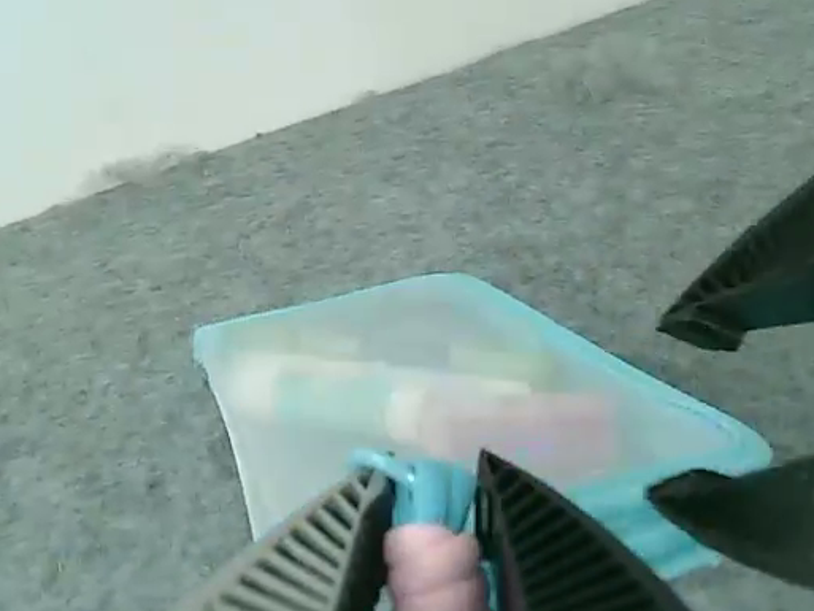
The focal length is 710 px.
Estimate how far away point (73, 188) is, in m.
0.41
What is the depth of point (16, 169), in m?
0.40
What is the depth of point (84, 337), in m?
0.34
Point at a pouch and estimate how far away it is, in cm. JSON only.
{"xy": [446, 368], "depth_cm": 29.1}
